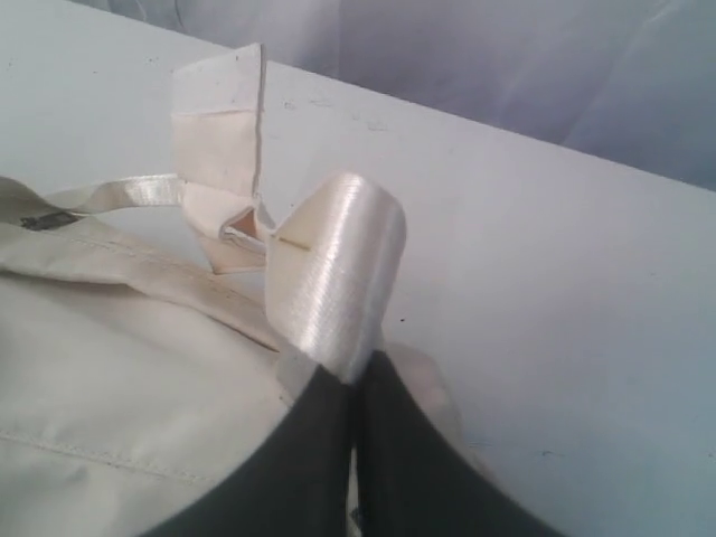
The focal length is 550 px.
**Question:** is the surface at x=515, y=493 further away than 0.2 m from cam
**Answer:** Yes

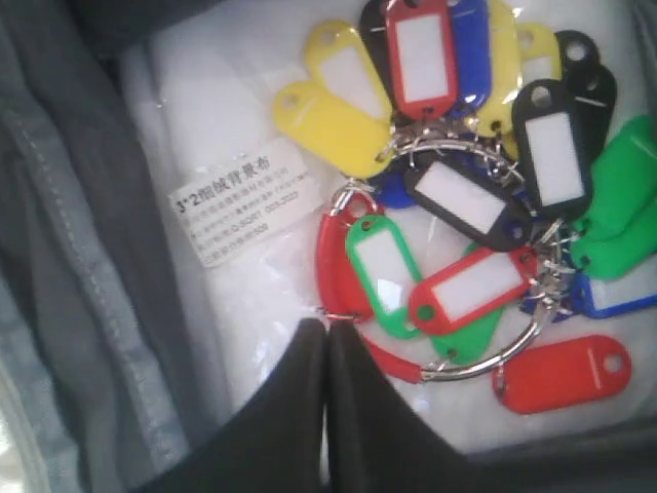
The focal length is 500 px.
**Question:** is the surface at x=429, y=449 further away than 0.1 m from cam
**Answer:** No

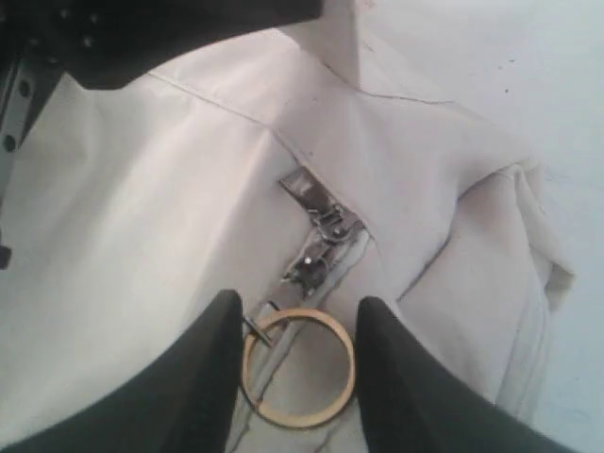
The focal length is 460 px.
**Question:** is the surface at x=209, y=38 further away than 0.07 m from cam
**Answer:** Yes

